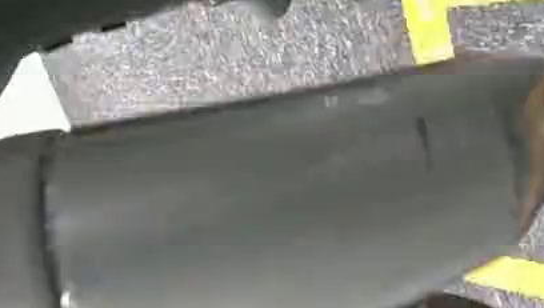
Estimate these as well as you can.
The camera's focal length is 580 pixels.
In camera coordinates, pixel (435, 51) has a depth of 26.1 in.
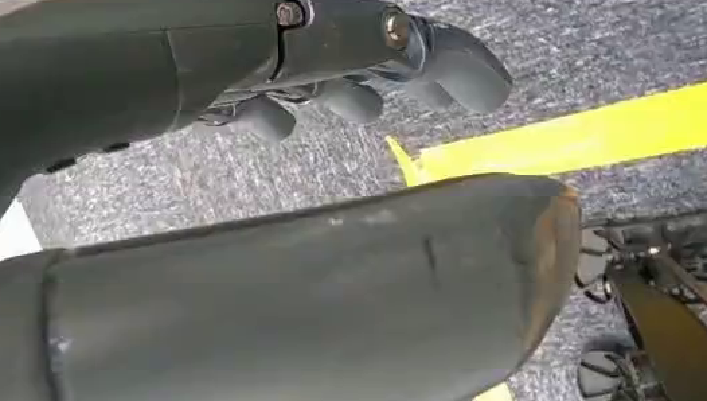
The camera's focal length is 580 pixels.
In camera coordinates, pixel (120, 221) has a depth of 44.1 in.
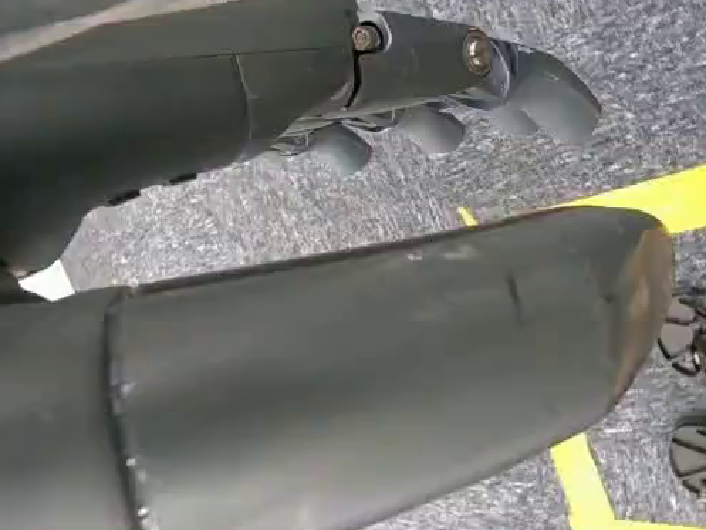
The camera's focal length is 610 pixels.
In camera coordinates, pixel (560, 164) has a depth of 23.9 in.
